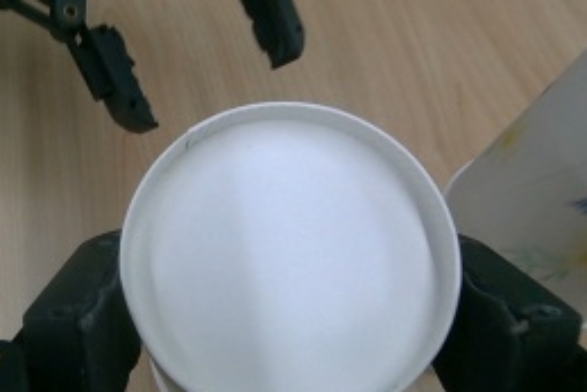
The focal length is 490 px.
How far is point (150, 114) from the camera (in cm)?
17.9
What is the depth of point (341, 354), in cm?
7.7
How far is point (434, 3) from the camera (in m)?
0.362
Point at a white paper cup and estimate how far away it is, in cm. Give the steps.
Location: (293, 270)
Opposite edges: (143, 339), (437, 192)
Apparent size = √((437 − 143)² + (339 − 192)²) = 329 px
True size ≈ 5.5 cm
Distance from the camera = focal length × true size / apparent size = 490 × 5.5 / 329 = 8.2 cm
